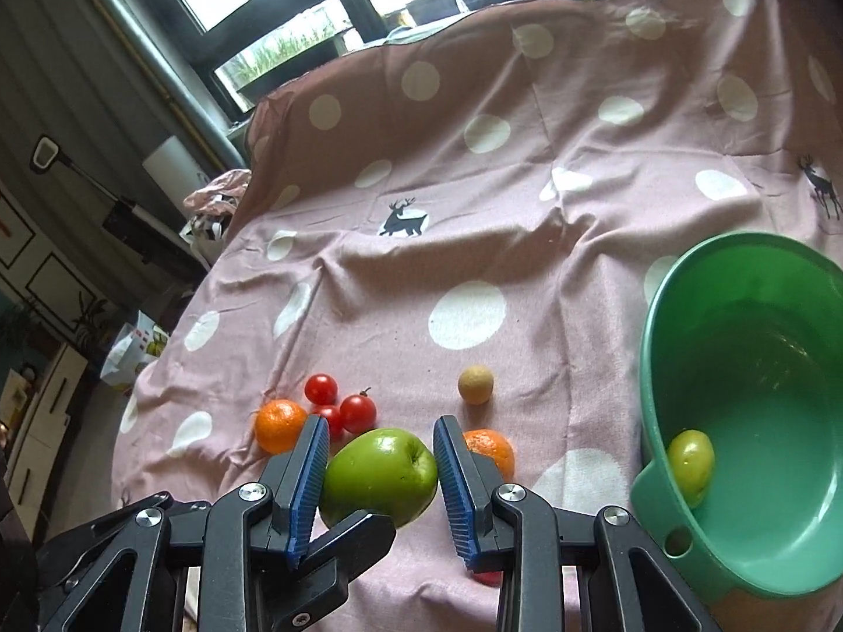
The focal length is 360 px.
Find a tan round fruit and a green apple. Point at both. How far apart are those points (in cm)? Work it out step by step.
Tan round fruit: at (476, 382), depth ≈ 23.4 cm
Green apple: at (380, 475), depth ≈ 10.3 cm
Offset in the image plane ≈ 6.5 cm
Depth offset = 23.4 − 10.3 = 13.1 cm
Straight-line distance = √(offset in the image plane² + depth offset²) = √(6.5² + 13.1²) = 14.6 cm
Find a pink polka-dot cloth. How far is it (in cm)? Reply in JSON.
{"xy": [500, 196], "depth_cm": 37.7}
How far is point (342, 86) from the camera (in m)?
0.534
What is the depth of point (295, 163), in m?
0.639
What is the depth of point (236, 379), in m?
0.386
